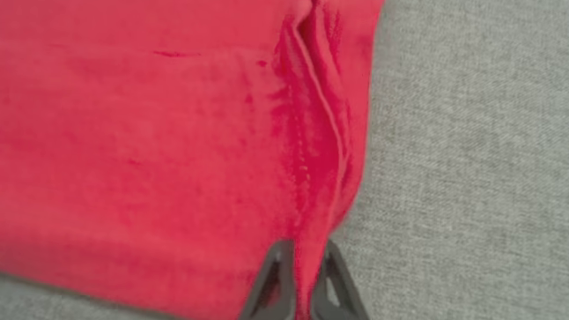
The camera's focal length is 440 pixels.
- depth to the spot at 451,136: 0.138 meters.
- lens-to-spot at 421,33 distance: 0.160 meters.
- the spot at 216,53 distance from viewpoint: 0.141 meters.
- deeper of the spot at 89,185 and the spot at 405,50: The spot at 405,50.
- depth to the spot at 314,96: 0.127 meters.
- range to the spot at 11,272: 0.110 meters.
